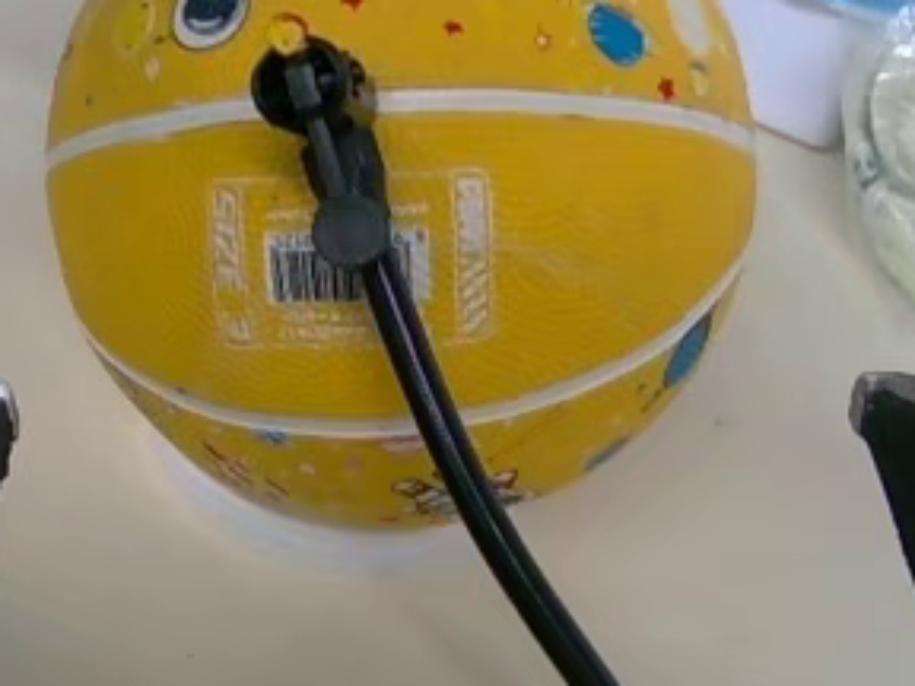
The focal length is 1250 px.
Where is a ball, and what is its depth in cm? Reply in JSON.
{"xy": [557, 112], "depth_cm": 23.8}
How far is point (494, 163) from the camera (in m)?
0.235
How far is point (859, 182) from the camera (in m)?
0.455
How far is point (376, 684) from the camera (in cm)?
28.8
